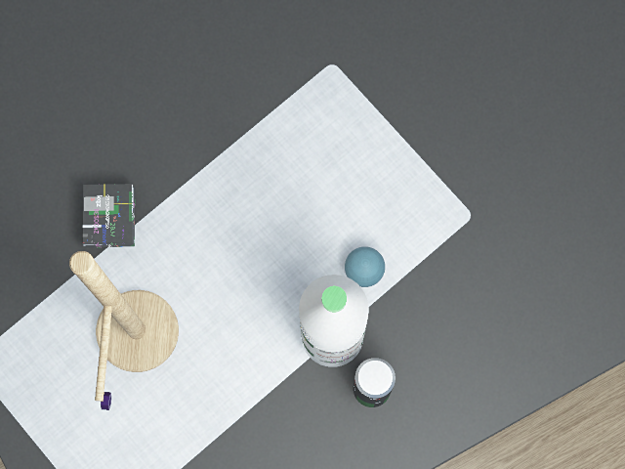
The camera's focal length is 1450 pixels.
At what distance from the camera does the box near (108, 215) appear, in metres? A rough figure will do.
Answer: roughly 2.1 m
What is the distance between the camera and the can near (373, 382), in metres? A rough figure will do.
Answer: roughly 1.9 m
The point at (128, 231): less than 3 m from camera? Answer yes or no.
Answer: yes
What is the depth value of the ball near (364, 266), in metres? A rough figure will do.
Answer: roughly 2.0 m
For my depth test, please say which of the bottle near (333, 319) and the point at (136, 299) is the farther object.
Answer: the point at (136, 299)
